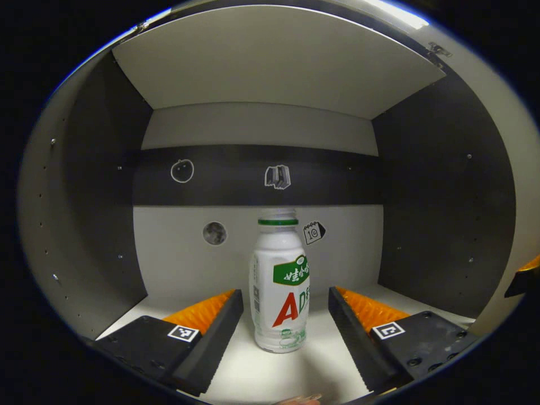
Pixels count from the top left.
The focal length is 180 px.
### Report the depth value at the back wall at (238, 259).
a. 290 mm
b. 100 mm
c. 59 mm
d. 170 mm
a. 290 mm

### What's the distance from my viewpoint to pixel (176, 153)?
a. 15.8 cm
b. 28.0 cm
b. 28.0 cm

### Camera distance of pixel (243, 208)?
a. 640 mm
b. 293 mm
b. 293 mm

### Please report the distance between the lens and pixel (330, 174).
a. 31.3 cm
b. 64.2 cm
a. 31.3 cm

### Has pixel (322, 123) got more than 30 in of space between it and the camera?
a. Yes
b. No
b. No

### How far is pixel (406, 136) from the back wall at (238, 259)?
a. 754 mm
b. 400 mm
b. 400 mm

